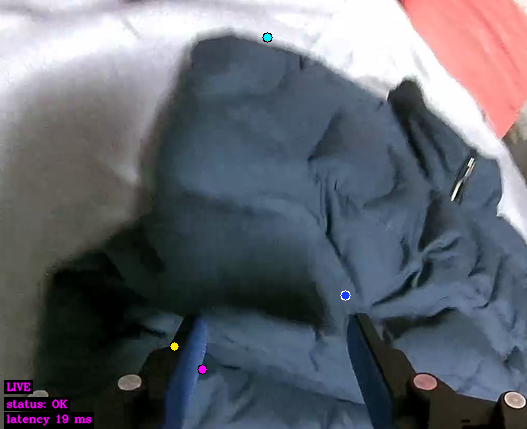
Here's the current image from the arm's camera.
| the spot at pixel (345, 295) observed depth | 15 cm |
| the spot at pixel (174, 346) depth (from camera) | 9 cm |
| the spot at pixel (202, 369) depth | 13 cm |
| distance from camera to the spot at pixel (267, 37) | 28 cm |
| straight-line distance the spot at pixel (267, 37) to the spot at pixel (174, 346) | 28 cm |
